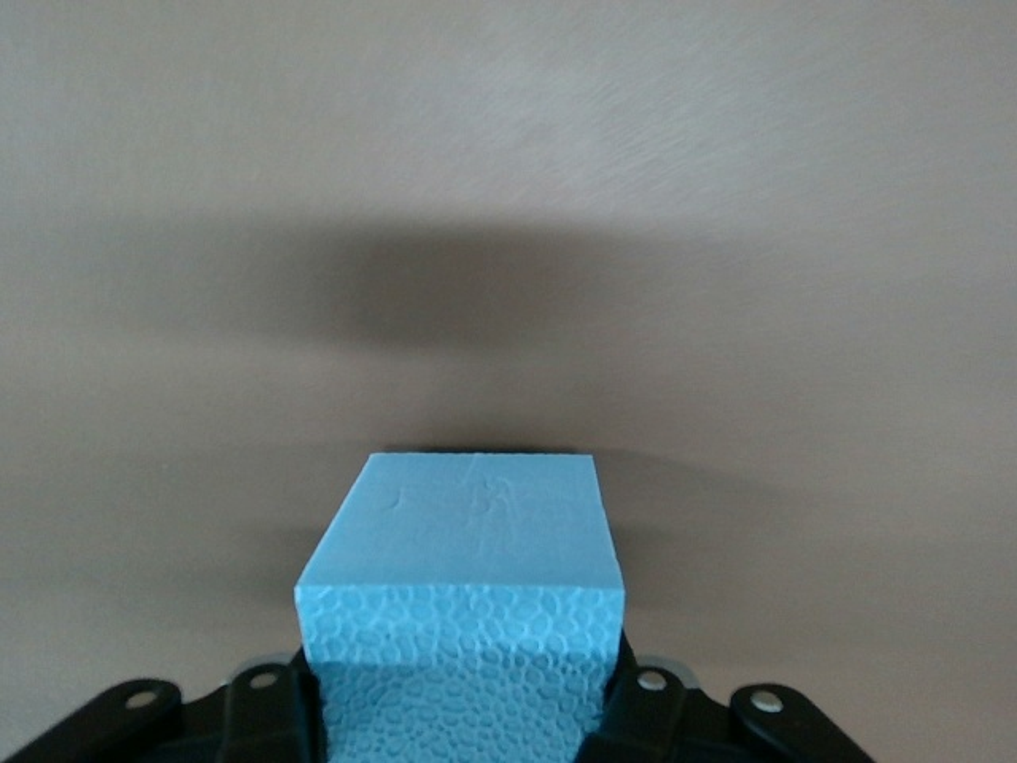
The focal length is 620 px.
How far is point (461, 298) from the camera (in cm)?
16.7
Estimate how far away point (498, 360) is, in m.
0.172
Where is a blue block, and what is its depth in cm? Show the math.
Location: (461, 595)
Endpoints: (297, 608), (623, 608)
Span in the image = 623 - 297 = 326 px
Real span: about 6.4 cm
Distance from the camera = focal length * real span / span in the image = 620 * 6.4 / 326 = 12.2 cm
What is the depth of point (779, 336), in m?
0.169
